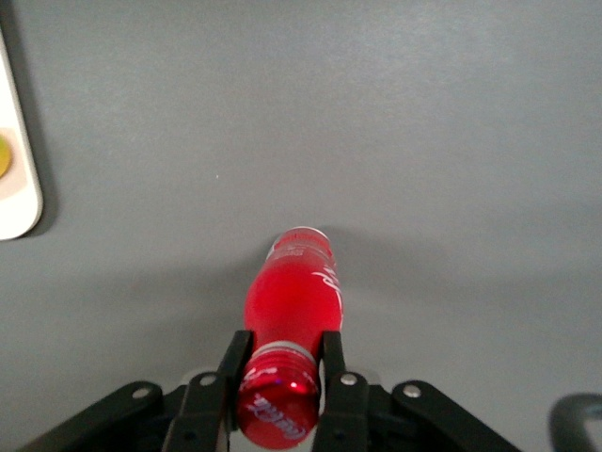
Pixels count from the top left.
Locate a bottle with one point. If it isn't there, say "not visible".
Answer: (293, 298)
